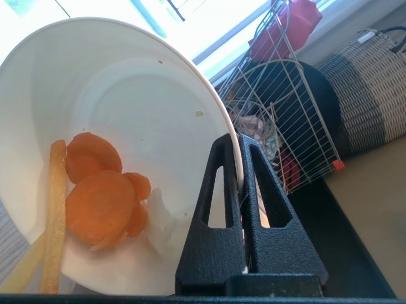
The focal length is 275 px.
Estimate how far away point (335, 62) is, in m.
0.90
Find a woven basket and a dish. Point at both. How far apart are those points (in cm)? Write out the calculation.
Woven basket: at (373, 92), depth ≈ 83.1 cm
Dish: at (111, 84), depth ≈ 16.0 cm
Gap in the image plane ≈ 56.8 cm
Depth gap = 83.1 - 16.0 = 67.1 cm
Distance = √(gap in the image plane² + depth gap²) = √(56.8² + 67.1²) = 87.9 cm
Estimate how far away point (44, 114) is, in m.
0.15
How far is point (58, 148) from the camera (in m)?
0.17
